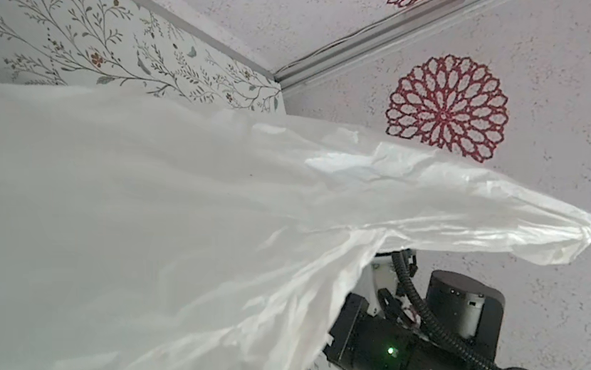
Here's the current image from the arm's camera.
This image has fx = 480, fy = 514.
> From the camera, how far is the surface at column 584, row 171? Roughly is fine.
approx. 75 cm
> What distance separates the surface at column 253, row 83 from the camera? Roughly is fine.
approx. 79 cm
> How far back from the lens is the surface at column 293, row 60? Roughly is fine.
approx. 92 cm
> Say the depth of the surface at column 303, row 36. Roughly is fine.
approx. 84 cm
